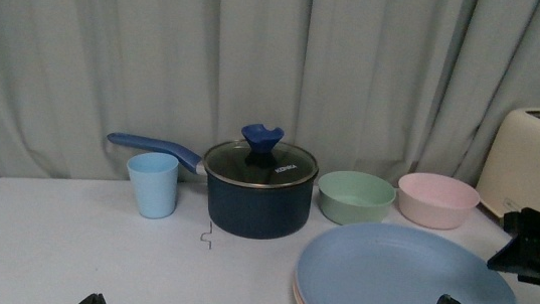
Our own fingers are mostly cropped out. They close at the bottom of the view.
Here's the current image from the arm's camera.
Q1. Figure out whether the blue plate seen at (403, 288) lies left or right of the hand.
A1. Right

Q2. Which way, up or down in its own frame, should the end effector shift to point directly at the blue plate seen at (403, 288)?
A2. Down

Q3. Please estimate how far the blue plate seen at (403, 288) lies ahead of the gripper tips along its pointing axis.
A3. 29.1cm

